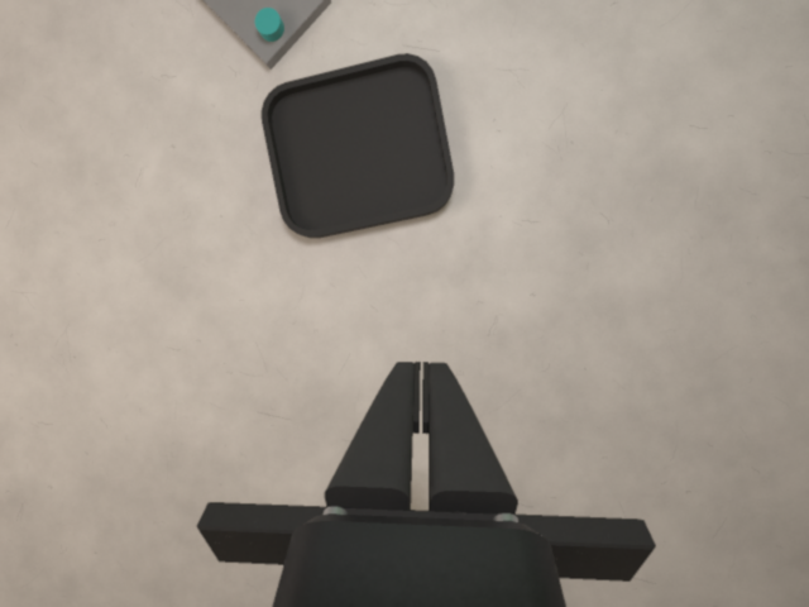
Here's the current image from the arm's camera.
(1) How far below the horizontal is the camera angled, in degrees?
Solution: 85°
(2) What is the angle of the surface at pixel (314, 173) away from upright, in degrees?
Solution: 90°
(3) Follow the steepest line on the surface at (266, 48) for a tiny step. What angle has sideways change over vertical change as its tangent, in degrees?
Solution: 89°
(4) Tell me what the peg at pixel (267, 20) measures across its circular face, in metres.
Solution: 0.019 m
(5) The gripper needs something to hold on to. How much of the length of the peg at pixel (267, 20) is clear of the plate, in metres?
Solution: 0.008 m
